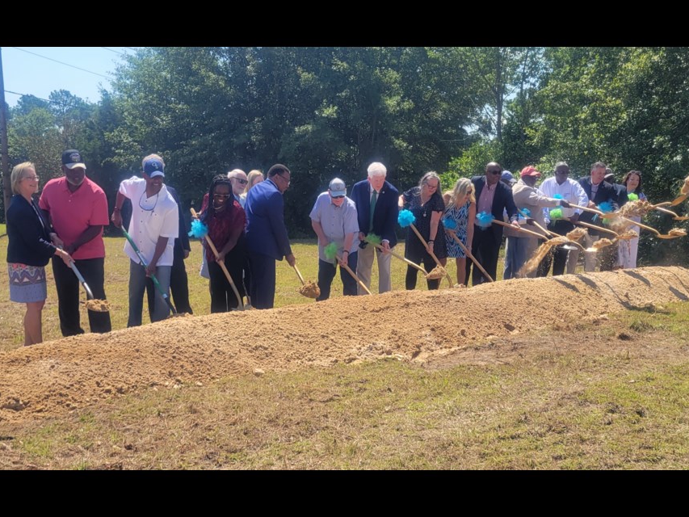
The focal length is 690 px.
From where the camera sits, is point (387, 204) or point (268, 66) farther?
point (268, 66)

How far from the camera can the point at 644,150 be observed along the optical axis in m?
14.9

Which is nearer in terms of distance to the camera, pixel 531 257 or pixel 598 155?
pixel 531 257

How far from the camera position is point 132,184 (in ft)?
22.6

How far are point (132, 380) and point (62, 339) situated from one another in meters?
0.82

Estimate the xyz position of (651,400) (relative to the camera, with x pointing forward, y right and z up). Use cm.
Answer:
(484, 213, -98)

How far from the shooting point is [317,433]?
4.31m

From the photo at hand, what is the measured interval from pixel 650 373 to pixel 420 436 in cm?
235

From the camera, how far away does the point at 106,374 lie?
508 centimetres

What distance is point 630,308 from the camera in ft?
26.8

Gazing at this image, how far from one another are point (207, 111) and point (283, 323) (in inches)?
1010

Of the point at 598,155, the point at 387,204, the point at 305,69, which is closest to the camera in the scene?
the point at 387,204

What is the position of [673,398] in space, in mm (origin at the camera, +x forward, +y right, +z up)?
(4900, 2307, -984)

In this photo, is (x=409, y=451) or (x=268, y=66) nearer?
(x=409, y=451)

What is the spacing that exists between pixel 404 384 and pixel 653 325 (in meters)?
3.46

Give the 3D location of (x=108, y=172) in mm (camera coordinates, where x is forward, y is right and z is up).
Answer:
(36588, -12523, 4567)

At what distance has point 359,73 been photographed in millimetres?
28185

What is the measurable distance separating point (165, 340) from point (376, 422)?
79.3 inches

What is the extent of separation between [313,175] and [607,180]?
20020 millimetres

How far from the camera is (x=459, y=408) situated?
4.76 metres

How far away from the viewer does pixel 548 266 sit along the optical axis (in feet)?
32.3

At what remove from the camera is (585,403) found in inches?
189

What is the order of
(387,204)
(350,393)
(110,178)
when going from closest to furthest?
(350,393) < (387,204) < (110,178)
